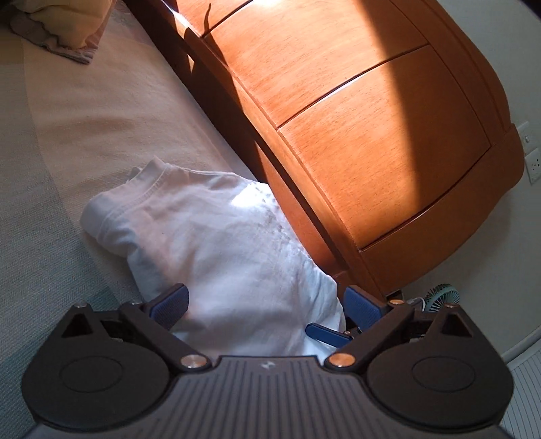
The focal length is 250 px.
Operator: How far from the camera would you say pixel (134, 95) is in cm? Just the number.
Robot: 25.9
Operator: Does pixel (155, 86) lie beyond 10 cm of the camera? Return a boolean.
Robot: true
Operator: What is the distance between the camera and pixel (229, 111) in cm? Just the number.
Robot: 42.7
Operator: At what distance from the camera does pixel (427, 173) appear in cm? Just the number.
Robot: 38.5
Operator: the camera and pixel (430, 266) more than 70 cm apart? Return a boolean.
Robot: false
